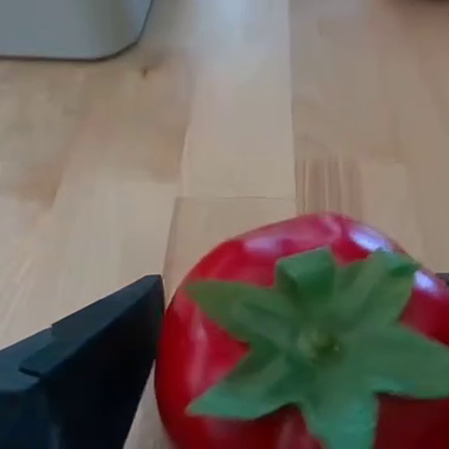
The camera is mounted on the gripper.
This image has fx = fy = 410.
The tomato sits 4.8 cm from the gripper's fingertips.
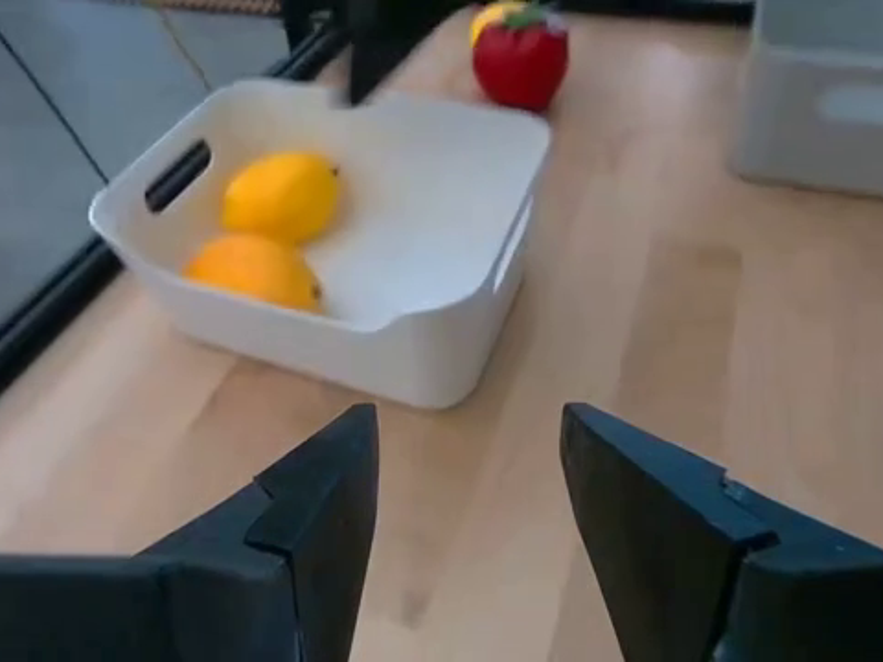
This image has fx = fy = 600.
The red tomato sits 37.1 cm from the gripper's fingertips.
